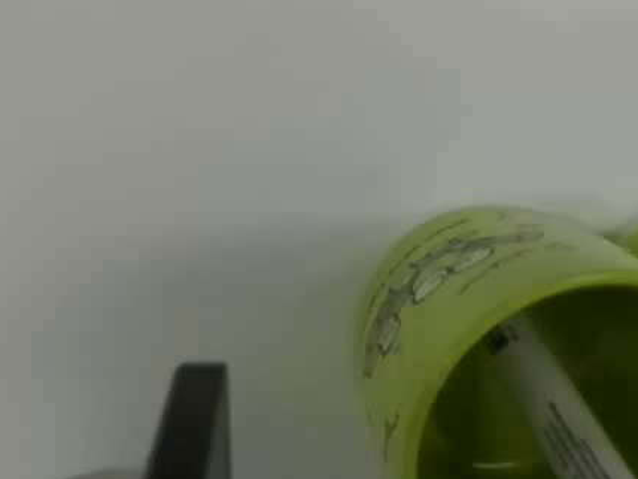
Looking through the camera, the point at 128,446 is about 324 millimeters away.
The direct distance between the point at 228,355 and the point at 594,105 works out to 129 millimeters.
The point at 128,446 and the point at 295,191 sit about 91 millimeters from each other.
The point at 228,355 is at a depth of 322 millimeters.
